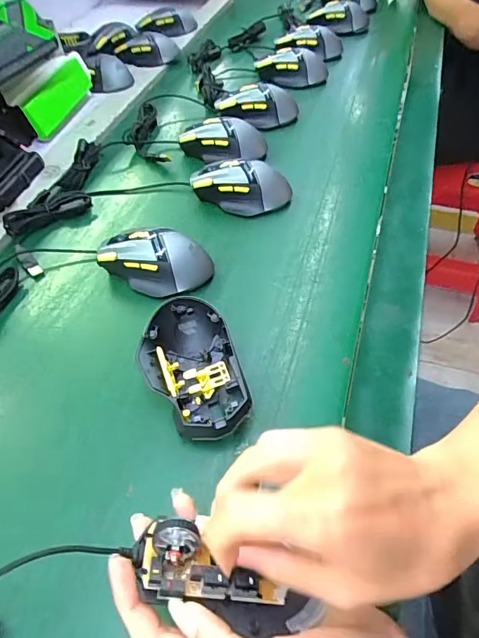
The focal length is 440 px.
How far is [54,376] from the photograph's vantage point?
388 mm

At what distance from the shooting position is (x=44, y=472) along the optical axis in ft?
1.111

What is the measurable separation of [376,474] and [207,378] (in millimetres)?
180

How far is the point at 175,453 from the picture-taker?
339 mm

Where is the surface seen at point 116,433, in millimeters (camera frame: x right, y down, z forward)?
(-100, 93, 356)

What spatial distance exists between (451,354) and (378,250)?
3.016 feet

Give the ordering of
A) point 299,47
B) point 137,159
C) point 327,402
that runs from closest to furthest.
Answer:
1. point 327,402
2. point 137,159
3. point 299,47

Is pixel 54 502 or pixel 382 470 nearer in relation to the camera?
pixel 382 470

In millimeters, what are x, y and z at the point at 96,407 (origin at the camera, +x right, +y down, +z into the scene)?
(-121, 75, 370)

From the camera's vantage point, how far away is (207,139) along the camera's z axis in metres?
0.560

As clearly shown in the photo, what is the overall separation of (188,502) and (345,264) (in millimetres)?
291

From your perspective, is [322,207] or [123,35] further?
[123,35]

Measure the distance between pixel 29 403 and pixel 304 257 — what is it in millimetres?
297

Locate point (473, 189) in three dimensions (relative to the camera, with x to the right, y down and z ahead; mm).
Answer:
(574, -318, 1082)

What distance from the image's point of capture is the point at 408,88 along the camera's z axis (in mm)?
689

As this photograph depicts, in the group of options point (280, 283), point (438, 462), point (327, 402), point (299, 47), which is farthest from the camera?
point (299, 47)

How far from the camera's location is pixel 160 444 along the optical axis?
34.5cm

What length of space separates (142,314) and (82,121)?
1.259 feet

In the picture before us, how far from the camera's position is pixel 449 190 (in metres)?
1.079

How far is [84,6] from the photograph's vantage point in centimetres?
103.8

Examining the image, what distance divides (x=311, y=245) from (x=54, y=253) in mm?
277

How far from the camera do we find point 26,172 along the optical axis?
556mm
